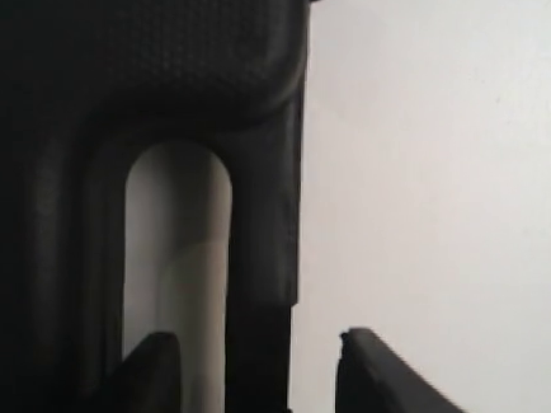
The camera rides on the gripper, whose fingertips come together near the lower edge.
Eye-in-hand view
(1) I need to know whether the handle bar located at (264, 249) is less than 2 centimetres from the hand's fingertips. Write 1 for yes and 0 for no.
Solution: 0
